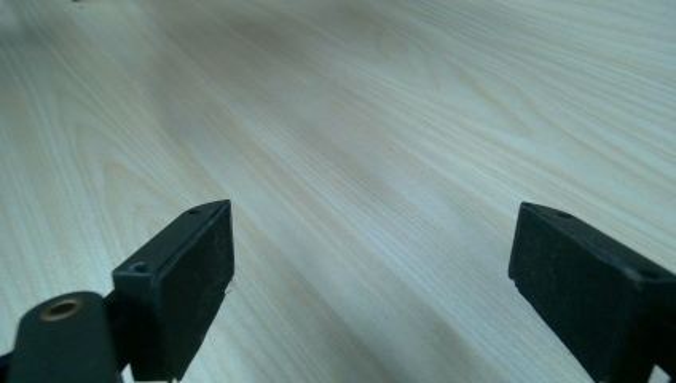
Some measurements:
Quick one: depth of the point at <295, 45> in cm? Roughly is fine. Around 23 centimeters.
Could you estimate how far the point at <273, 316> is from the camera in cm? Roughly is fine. The point at <273, 316> sits about 14 centimeters away.
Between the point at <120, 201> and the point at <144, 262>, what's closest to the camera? The point at <144, 262>.
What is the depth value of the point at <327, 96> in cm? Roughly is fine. Depth: 20 centimeters.
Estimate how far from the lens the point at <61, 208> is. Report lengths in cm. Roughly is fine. The depth is 17 centimeters.
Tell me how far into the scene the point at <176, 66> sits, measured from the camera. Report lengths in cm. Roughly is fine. Maybe 23 centimeters.
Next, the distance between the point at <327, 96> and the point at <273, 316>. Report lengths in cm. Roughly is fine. roughly 13 centimeters
